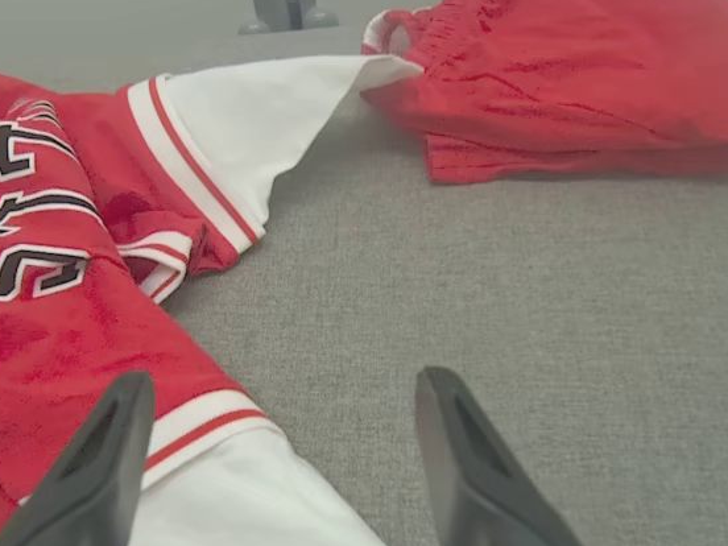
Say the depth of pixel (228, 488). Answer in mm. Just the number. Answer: 183
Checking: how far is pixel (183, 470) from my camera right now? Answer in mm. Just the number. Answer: 185
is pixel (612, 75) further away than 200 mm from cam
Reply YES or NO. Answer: YES
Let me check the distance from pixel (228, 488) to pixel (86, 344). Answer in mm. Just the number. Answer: 71
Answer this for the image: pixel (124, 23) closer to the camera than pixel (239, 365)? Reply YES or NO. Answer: NO
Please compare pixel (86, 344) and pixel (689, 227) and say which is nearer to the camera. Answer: pixel (86, 344)
